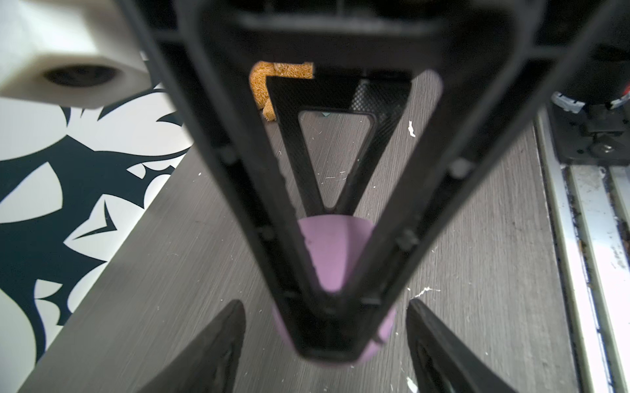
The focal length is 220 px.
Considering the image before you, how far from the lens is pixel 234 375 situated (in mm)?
90

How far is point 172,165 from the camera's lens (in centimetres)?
60.1

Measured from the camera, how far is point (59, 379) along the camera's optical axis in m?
0.35

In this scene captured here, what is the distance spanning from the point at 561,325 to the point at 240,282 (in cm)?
35.2

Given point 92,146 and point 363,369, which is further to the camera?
point 92,146

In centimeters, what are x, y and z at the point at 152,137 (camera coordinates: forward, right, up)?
(55.9, -42.8, 12.2)

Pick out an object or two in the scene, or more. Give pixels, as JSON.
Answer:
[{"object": "pale purple-pink oval charging case", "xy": [329, 252]}]

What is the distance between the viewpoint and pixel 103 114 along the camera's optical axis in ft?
1.57

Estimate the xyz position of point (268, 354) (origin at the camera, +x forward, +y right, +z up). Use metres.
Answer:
(0.256, -0.061, -0.181)

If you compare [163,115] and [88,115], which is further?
[163,115]

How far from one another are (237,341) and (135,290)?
1.439 feet

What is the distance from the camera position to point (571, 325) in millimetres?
188

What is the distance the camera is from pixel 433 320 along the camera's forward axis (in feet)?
0.26

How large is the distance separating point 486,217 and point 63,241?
721mm

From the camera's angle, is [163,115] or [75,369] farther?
[163,115]

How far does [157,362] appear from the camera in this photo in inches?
11.88

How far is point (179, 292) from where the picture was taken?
0.35 m

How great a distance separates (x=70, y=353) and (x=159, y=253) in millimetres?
188
